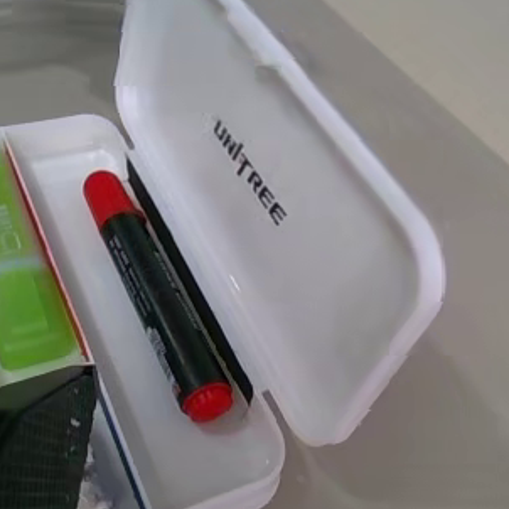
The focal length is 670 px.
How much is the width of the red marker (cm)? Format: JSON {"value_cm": 1.6}
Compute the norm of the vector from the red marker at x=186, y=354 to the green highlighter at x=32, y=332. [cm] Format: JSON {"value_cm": 5.4}
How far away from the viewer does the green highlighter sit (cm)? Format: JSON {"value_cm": 22.7}
